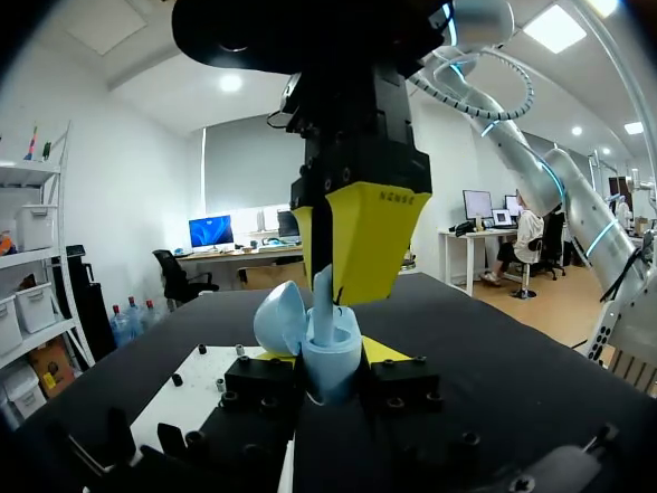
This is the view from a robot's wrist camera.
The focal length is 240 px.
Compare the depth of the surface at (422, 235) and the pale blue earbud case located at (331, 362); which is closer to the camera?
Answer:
The pale blue earbud case located at (331, 362).
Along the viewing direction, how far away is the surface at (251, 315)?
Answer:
Around 0.44 meters.
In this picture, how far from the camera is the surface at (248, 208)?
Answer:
Around 2.82 meters.
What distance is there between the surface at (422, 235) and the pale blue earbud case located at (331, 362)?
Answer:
Around 2.82 meters.
